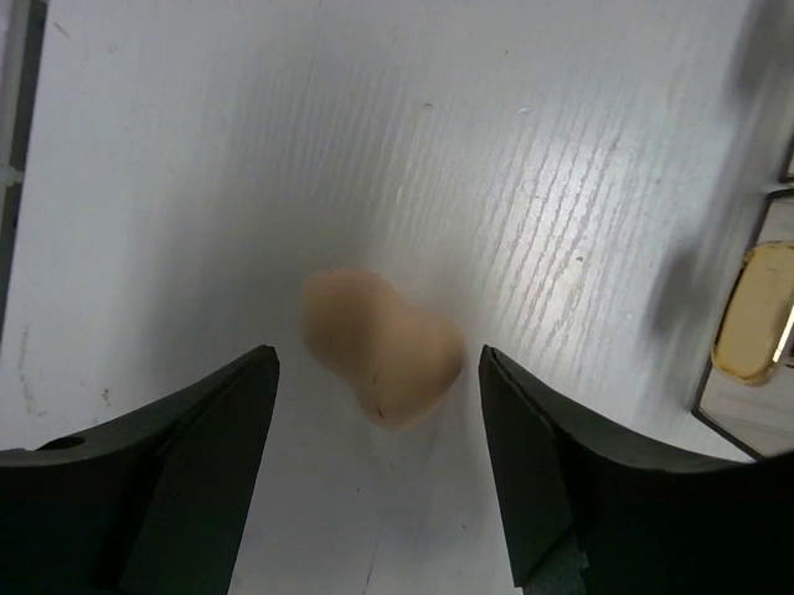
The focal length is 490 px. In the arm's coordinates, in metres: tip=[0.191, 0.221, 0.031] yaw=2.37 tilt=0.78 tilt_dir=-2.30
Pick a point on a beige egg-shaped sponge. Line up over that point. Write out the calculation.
Beige egg-shaped sponge: pixel (398, 352)
Where the gripper would land: (376, 358)
Offset right in the picture ≈ 0.008 m
Offset up in the picture ≈ 0.005 m
Picture right, in the arm's axes = (cos(yaw), sin(yaw)) = (cos(2.37), sin(2.37)) = (-0.717, 0.697)
Picture up, in the arm's axes = (-sin(yaw), cos(yaw)) = (-0.697, -0.717)
Move = offset right × picture right + offset up × picture up = 0.008 × (-0.717, 0.697) + 0.005 × (-0.697, -0.717) = (-0.009, 0.002) m
New position = tip + move = (0.191, 0.221) + (-0.009, 0.002) = (0.182, 0.223) m
Length of the move = √((-0.009)² + 0.002²) = 0.009 m
Lined up before moving (within 0.02 m)? 0.009 < 0.02, so yes
